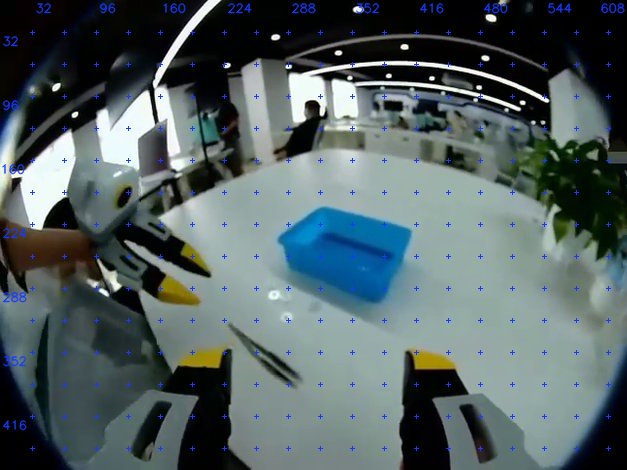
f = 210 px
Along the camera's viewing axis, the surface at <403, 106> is 3.69m out.
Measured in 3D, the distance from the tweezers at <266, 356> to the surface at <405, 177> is 0.69m.
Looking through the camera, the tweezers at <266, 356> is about 0.21m away.
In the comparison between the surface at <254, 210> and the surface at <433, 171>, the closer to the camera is the surface at <254, 210>.
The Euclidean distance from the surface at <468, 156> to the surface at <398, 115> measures 1.92m.
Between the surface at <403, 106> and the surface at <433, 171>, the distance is 4.50m.
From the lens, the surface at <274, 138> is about 3.26m away.
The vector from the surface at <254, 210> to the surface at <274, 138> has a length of 3.38m.
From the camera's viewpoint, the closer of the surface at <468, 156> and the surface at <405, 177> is the surface at <405, 177>.
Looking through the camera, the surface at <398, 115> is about 3.88m away.
